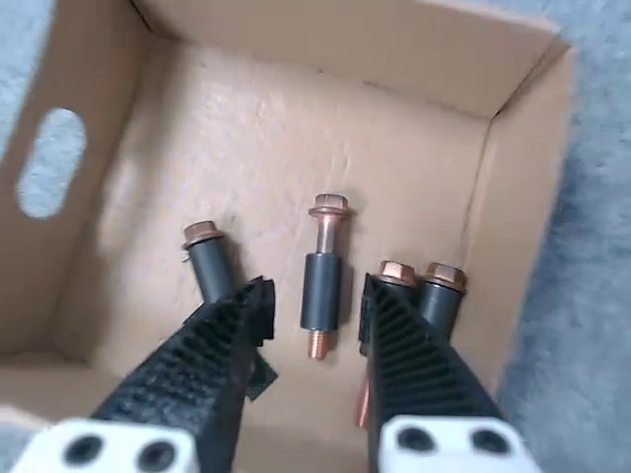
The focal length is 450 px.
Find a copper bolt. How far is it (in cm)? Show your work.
Pixel: (318, 337)
Edge pixels: (318, 330), (318, 359)
Span in the image = 359 − 330 = 29 px
Physical span ≈ 1.2 cm
Distance from the camera = focal length × physical span ÷ span in the image = 450 × 1.2 ÷ 29 = 18.6 cm
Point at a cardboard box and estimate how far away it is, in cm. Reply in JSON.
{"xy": [424, 108], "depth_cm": 21.1}
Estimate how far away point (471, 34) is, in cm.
17.1
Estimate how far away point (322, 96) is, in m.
0.21
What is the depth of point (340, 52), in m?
0.20
